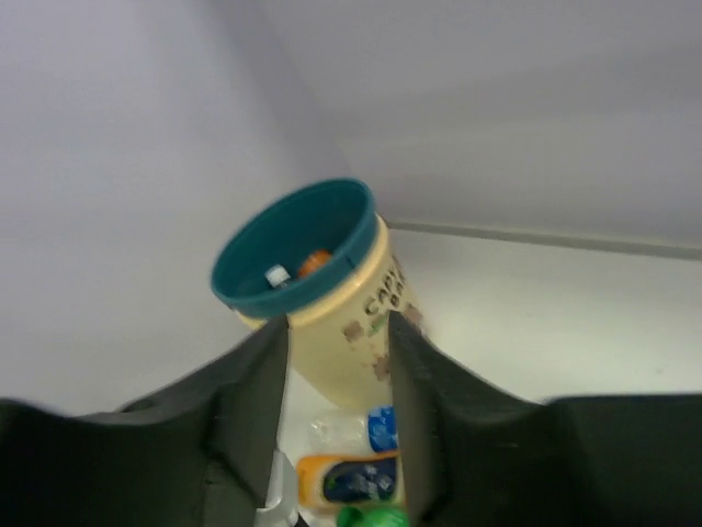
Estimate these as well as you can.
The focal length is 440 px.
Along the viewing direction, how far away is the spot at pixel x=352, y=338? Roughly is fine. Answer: The spot at pixel x=352, y=338 sits about 54 centimetres away.
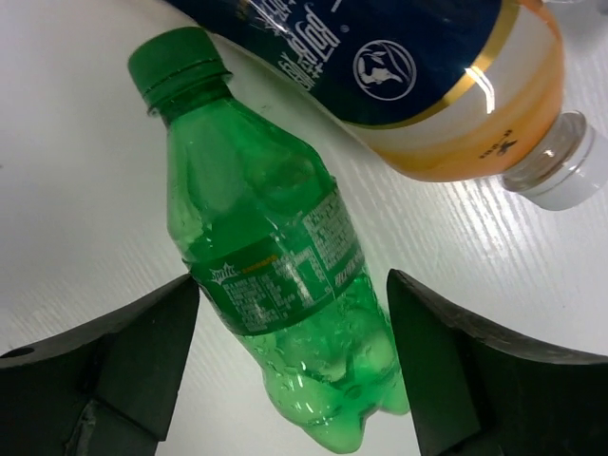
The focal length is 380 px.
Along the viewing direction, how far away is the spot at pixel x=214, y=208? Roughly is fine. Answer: The spot at pixel x=214, y=208 sits about 12 centimetres away.
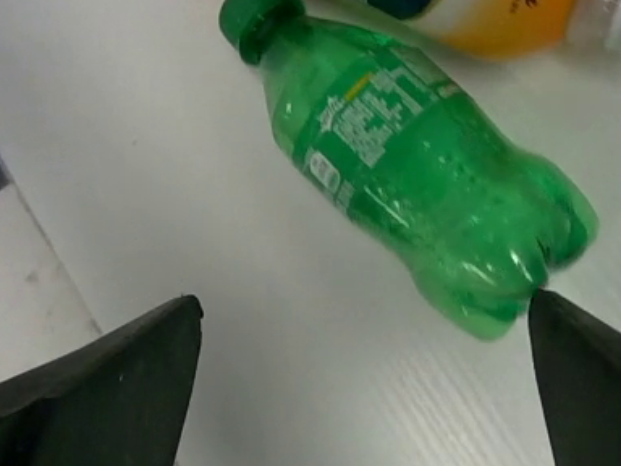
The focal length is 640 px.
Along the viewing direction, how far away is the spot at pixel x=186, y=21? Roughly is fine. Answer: The spot at pixel x=186, y=21 sits about 30 centimetres away.
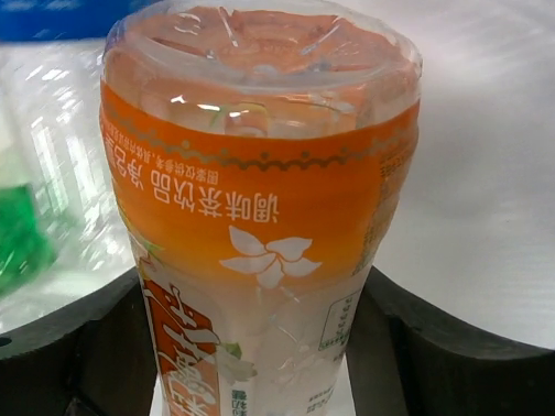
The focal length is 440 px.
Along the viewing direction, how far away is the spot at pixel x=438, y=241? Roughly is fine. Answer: The spot at pixel x=438, y=241 sits about 18 centimetres away.
